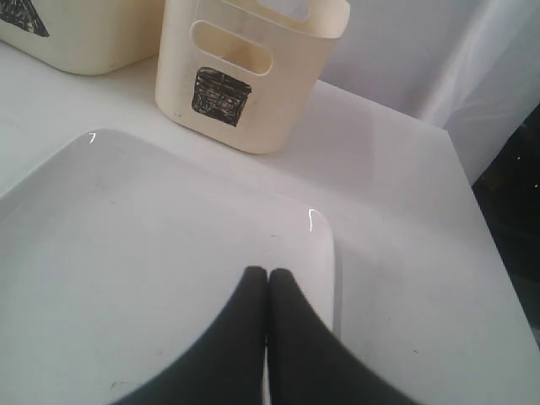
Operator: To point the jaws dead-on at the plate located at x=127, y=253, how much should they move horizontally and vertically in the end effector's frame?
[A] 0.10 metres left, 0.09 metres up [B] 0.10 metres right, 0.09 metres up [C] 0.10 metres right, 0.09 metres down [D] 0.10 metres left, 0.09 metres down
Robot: [D] 0.10 metres left, 0.09 metres down
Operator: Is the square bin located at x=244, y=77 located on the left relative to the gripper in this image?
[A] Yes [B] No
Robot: [A] Yes
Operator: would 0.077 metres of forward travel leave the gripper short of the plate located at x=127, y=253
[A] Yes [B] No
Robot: [A] Yes
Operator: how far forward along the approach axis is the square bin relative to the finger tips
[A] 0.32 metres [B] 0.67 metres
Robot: [A] 0.32 metres
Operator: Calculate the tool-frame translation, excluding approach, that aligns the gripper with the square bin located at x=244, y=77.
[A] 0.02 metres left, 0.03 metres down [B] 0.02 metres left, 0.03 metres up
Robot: [B] 0.02 metres left, 0.03 metres up
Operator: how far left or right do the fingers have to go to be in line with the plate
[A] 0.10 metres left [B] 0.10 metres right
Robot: [A] 0.10 metres left
